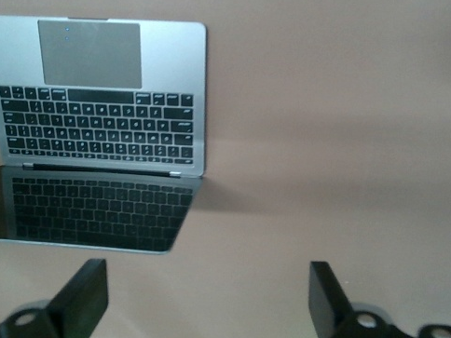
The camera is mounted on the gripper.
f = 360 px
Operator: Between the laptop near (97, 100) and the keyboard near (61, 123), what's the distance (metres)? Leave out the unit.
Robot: 0.064
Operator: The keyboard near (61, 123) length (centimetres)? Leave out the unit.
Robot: 27.0
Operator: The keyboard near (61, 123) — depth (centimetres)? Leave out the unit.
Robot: 50.3
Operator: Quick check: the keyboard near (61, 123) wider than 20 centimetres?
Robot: no
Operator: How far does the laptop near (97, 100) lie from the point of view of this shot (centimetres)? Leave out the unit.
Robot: 49.0
